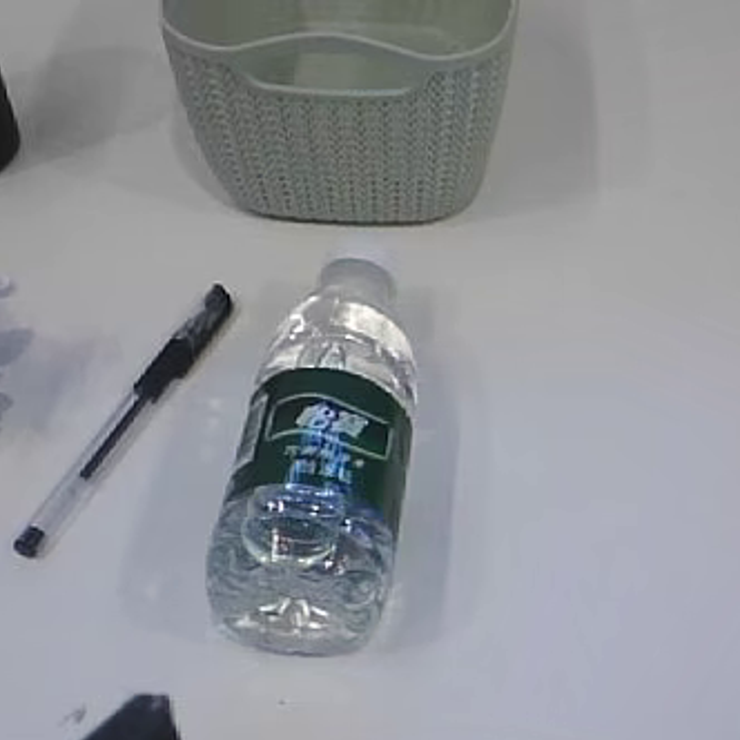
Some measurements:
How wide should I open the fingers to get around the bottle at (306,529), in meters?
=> About 0.055 meters across.
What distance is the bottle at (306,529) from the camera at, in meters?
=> It's 0.340 meters away.
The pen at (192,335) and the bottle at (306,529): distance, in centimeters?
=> Approximately 15.7 centimeters.
